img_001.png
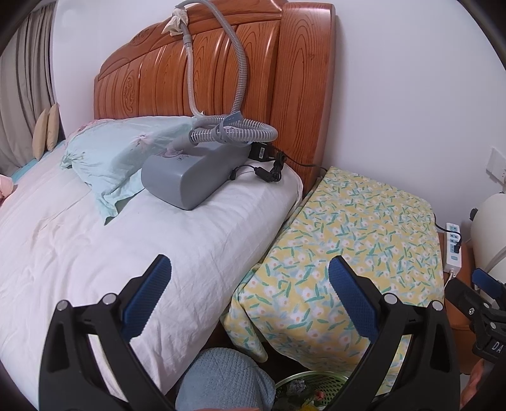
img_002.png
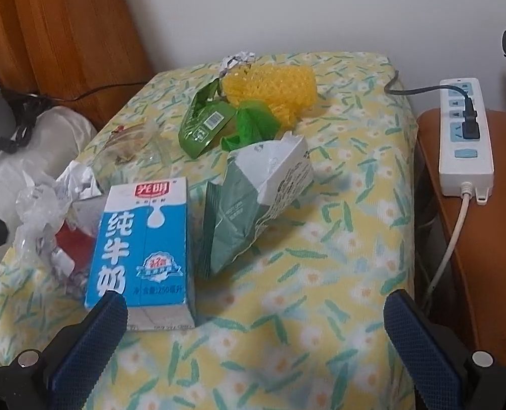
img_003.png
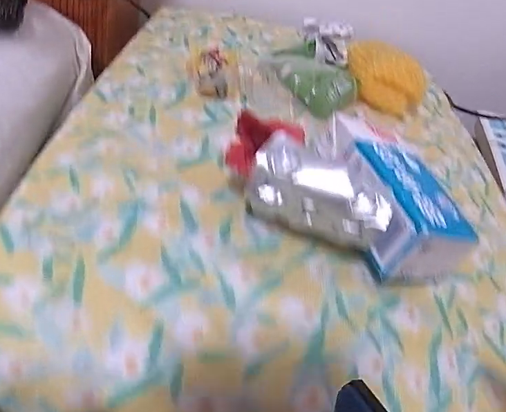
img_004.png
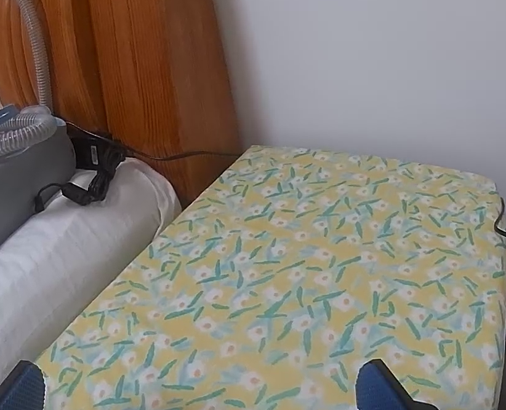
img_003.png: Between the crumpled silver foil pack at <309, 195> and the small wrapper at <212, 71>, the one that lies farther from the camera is the small wrapper.
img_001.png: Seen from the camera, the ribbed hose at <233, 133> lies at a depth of 29.3 centimetres.
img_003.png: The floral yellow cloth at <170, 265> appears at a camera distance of 21.2 centimetres.
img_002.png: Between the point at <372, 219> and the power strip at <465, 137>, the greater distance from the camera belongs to the power strip at <465, 137>.
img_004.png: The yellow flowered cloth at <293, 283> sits 36.5 centimetres from the camera.
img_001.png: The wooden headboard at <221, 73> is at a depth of 46.6 centimetres.
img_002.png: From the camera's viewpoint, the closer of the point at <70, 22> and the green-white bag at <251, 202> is the green-white bag at <251, 202>.
